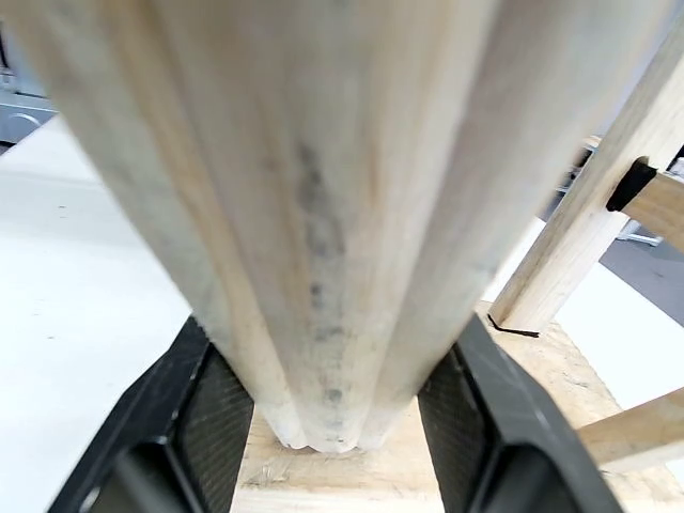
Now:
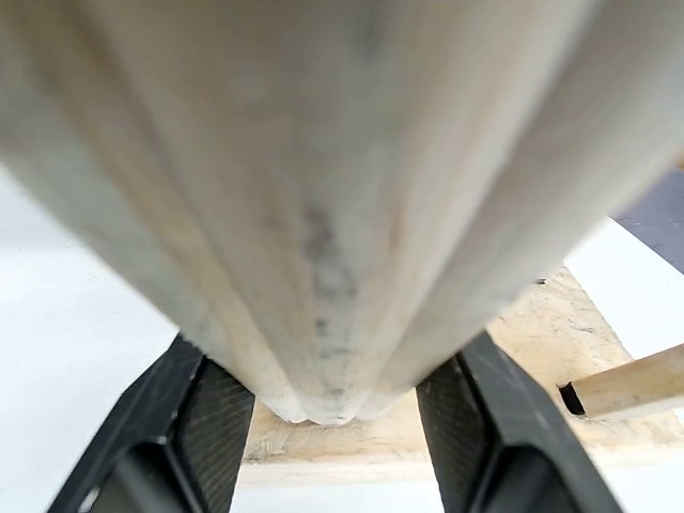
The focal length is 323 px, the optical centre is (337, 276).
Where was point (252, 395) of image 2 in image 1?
on the gripper
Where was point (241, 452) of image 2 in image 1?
on the gripper
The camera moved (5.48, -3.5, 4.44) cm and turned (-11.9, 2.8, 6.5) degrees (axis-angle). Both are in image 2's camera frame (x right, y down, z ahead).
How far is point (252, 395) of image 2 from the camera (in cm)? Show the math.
Same point in image 1: it moves with the camera, so can't triangulate
Estimated depth ≈ 8.2 cm
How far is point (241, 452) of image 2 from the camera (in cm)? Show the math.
Same point in image 1: it moves with the camera, so can't triangulate
Estimated depth ≈ 7.5 cm
